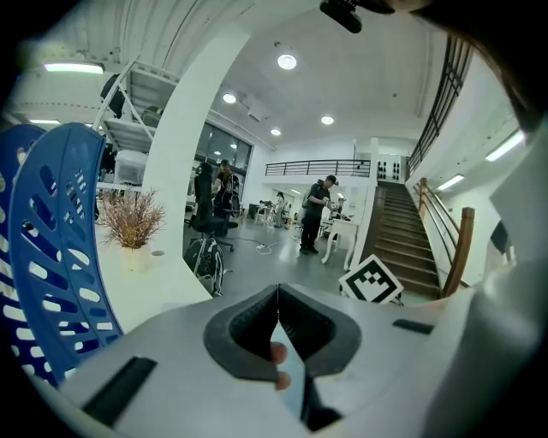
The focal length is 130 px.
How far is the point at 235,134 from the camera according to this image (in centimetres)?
575.0

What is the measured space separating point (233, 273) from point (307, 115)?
659.3 centimetres

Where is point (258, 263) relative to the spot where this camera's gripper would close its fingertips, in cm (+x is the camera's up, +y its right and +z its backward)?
(-51.8, -23.0, -152.6)

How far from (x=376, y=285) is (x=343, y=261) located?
2527 mm

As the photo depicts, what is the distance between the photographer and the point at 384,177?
17.395 ft

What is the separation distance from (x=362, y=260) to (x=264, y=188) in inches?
246.70

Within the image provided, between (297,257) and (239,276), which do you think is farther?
(297,257)

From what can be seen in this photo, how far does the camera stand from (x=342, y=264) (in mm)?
2071

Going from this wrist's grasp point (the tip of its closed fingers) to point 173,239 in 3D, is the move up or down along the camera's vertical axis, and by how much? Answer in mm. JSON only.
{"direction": "down", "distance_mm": 61}

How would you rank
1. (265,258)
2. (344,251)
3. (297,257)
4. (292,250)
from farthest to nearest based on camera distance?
(344,251), (292,250), (297,257), (265,258)

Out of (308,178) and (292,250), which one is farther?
(308,178)

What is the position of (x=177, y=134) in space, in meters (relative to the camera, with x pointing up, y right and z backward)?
(0.491, -0.556, -0.553)

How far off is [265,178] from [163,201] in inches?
274.99

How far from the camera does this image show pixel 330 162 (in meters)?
5.495

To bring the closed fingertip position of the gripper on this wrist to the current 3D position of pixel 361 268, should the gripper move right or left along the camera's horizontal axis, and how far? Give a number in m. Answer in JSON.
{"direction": "right", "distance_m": 0.113}

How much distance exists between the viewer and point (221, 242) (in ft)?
6.002

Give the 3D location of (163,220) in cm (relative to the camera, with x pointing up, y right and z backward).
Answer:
(0.1, -61.9, -58.4)

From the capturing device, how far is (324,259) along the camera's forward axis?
2.043 metres

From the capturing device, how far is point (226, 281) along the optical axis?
109.8cm

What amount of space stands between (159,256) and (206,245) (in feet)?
1.441

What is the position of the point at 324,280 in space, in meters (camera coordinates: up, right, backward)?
(-0.754, 0.626, -1.485)

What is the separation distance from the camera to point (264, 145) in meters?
6.931

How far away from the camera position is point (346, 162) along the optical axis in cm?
515.6

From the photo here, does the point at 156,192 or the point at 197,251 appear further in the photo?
the point at 197,251

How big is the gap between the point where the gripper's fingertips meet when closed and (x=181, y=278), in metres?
0.417

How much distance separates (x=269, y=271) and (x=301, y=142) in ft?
23.172

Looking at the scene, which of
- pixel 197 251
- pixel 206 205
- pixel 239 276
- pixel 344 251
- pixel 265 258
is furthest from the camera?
pixel 344 251
